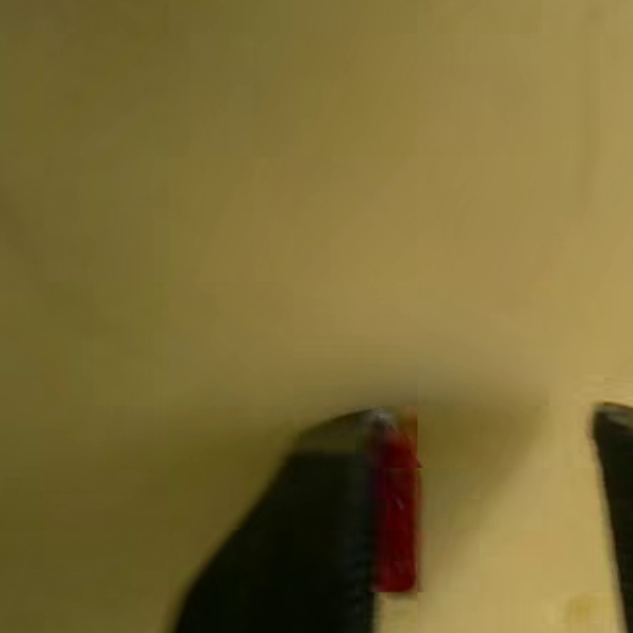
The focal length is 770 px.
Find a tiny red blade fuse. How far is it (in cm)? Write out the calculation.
Pixel: (399, 470)
Edges: (398, 418), (398, 593)
Span in pixels = 593 - 418 = 175 px
Actual span ≈ 2.2 cm
Depth = focal length · actual span / span in pixels = 770 · 2.2 / 175 = 9.7 cm
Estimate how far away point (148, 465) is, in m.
0.08
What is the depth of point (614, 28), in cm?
11.2
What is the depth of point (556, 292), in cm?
11.2
